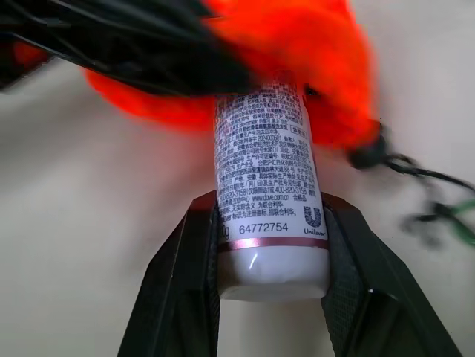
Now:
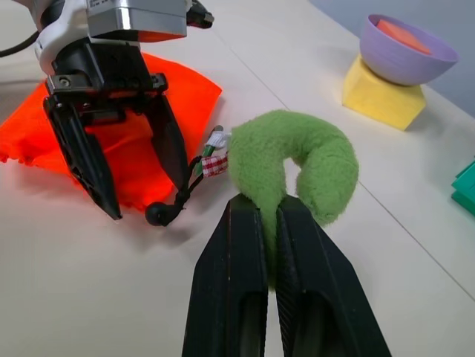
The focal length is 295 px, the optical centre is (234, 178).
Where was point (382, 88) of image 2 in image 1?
out of view
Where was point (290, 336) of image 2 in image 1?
on the gripper
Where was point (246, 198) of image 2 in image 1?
on the gripper
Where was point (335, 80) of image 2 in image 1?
out of view
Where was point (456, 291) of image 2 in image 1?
out of view
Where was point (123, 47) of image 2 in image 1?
out of view
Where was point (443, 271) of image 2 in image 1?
out of view
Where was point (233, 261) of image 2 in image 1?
on the gripper
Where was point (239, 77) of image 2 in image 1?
out of view
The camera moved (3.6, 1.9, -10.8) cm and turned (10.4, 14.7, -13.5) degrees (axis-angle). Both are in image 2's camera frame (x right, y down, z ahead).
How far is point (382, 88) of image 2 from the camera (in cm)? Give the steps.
In image 1: out of view, so can't triangulate
Depth by eye ≈ 40.1 cm
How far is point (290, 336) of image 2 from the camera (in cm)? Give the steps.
In image 1: it moves with the camera, so can't triangulate
Depth by eye ≈ 6.5 cm
